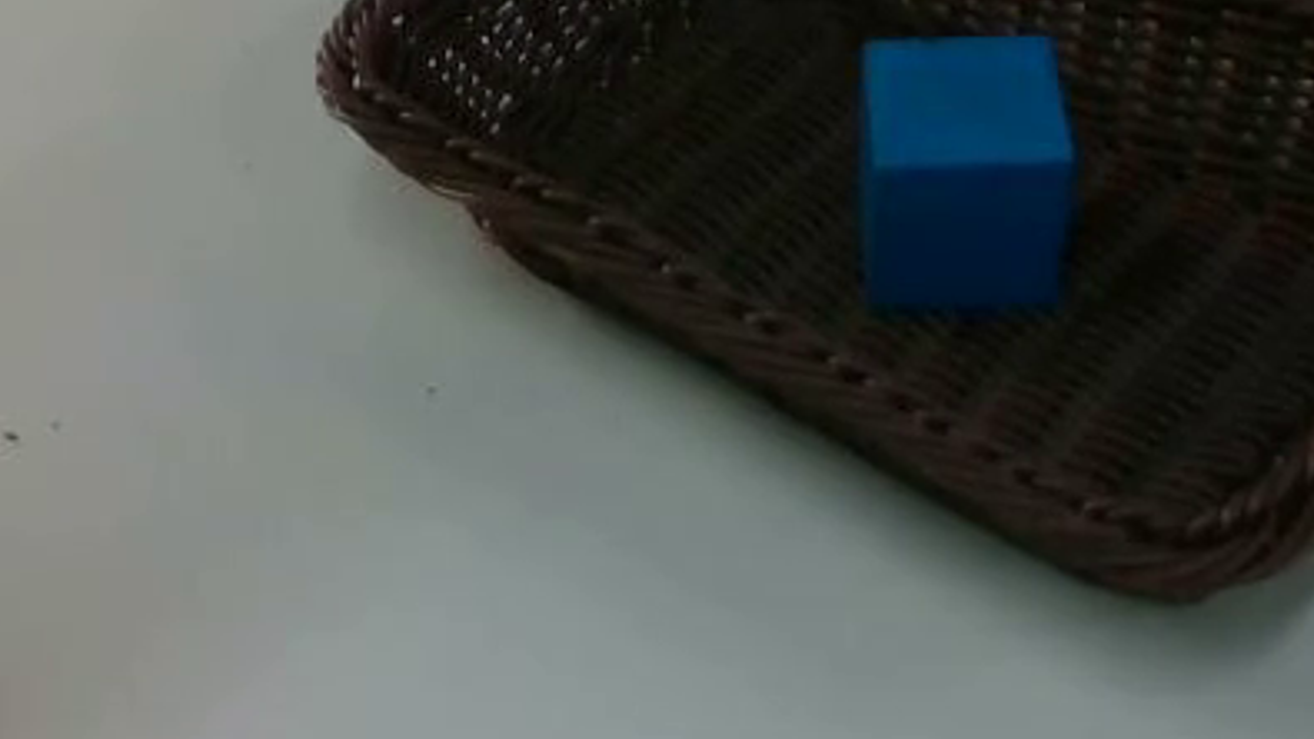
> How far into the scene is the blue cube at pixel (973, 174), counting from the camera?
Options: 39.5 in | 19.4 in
19.4 in
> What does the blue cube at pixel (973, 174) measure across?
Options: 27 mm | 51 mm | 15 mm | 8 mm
51 mm
